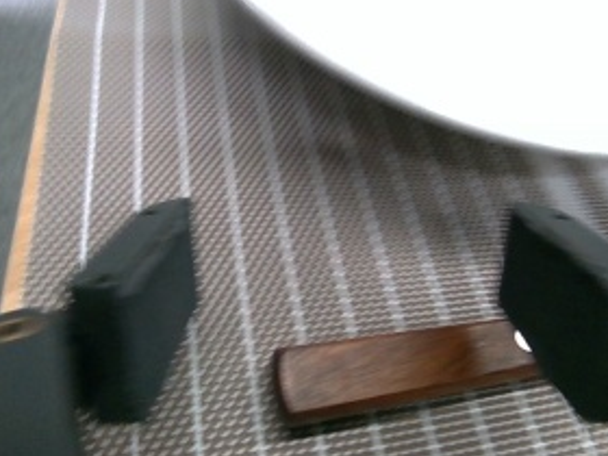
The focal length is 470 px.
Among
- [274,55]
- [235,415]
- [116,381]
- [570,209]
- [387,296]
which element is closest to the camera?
[116,381]

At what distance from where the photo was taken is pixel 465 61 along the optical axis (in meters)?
0.172

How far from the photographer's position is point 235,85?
159mm

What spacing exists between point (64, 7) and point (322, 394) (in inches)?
6.23

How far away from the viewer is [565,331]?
3.04 inches

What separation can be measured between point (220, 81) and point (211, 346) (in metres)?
0.091

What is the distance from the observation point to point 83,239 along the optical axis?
121 millimetres

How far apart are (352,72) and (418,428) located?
0.085 meters

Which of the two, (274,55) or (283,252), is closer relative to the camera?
(283,252)

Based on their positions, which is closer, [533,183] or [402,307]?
[402,307]

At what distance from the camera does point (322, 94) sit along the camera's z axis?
162 mm

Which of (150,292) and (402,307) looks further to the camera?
(402,307)

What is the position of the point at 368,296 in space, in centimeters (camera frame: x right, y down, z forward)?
(1.7, 1.8, 12.3)

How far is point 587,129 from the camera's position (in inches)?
4.69

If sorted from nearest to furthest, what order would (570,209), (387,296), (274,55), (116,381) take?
(116,381)
(387,296)
(570,209)
(274,55)

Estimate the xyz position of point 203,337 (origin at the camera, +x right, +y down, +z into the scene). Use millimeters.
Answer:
(-24, 26, 111)

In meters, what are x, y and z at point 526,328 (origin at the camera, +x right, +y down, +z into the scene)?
(0.043, 0.020, 0.089)

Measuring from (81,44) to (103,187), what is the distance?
6.1 cm

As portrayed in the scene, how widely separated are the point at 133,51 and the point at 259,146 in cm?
5.8

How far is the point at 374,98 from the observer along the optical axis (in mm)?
165

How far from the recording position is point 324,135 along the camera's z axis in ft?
0.499

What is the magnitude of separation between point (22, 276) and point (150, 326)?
0.059 metres

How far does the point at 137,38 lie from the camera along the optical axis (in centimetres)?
16.5
